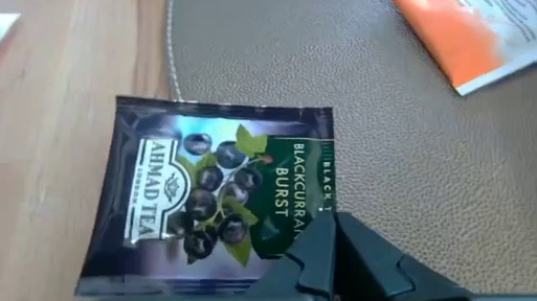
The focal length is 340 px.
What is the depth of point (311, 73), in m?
0.14
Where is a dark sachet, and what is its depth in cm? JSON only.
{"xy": [220, 182], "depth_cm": 10.9}
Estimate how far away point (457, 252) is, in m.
0.10
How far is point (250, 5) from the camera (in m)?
0.15
